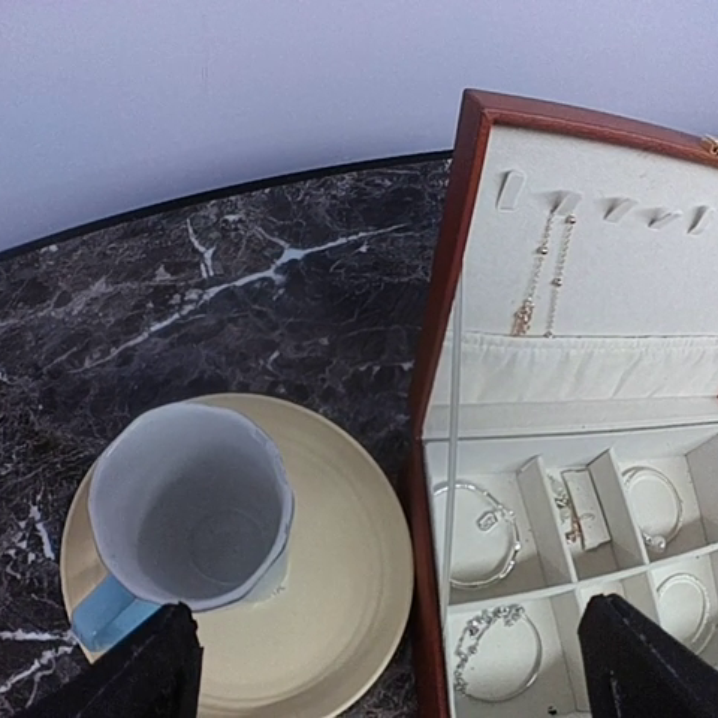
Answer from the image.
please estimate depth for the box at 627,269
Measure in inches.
I'd say 9 inches.

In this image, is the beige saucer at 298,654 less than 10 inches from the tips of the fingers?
yes

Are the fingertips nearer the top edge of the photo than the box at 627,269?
No.

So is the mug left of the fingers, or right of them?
Left!

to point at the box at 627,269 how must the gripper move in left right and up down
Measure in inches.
Go 5 inches to the right and 1 inch up.

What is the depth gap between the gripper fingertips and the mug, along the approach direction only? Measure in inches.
Still 5 inches.

